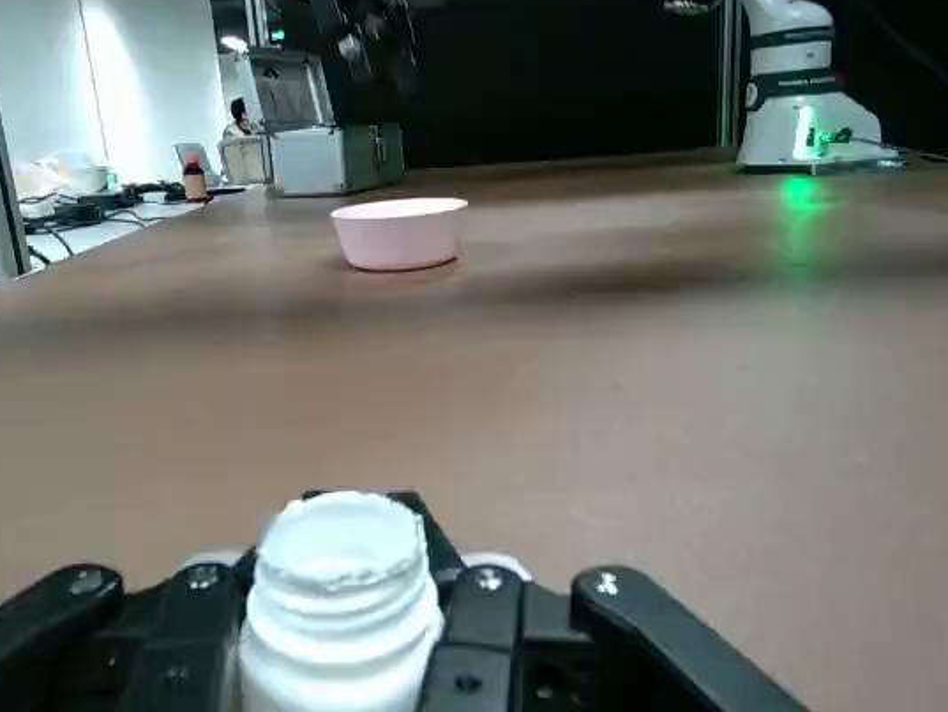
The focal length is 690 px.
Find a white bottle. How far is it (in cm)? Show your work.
Position in the image: (341, 606)
Opposite edges: (246, 601), (436, 601)
Span in pixels = 436 - 246 = 190 px
Physical span ≈ 2.9 cm
Depth = focal length * physical span / span in pixels = 690 * 2.9 / 190 = 10.5 cm
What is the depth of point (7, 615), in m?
0.099
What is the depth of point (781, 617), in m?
0.158
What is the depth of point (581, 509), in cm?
20.8
